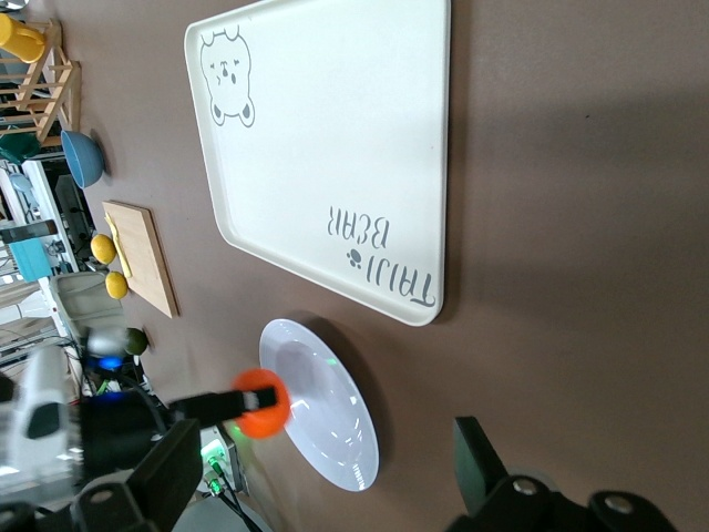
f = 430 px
Point to a plate, then give the depth in inches.
(326, 428), 21 in

what's the real distance pixel (316, 418) to the tray seen at (334, 143)
In inches, please. A rough figure will do.
around 14 in

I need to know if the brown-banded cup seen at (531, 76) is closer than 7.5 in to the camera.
can't see any brown-banded cup

